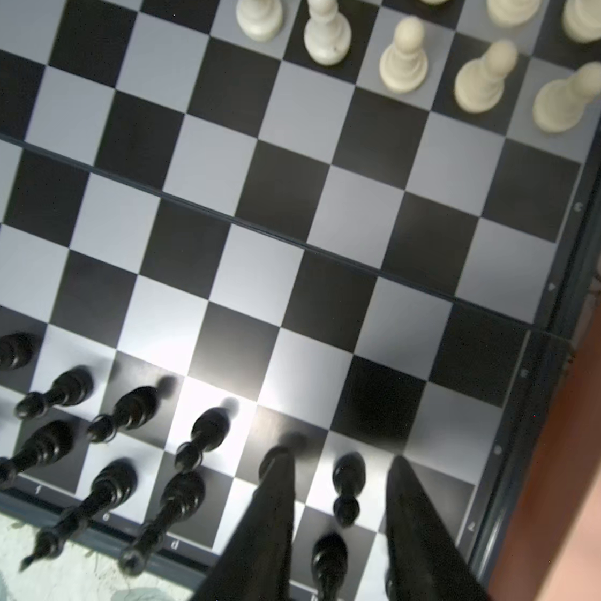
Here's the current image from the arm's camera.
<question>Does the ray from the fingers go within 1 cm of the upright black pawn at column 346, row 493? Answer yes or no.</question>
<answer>no</answer>
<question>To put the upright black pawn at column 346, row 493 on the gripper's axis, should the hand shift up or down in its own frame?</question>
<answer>down</answer>
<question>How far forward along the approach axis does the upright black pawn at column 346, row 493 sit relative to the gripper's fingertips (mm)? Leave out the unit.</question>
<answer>12</answer>
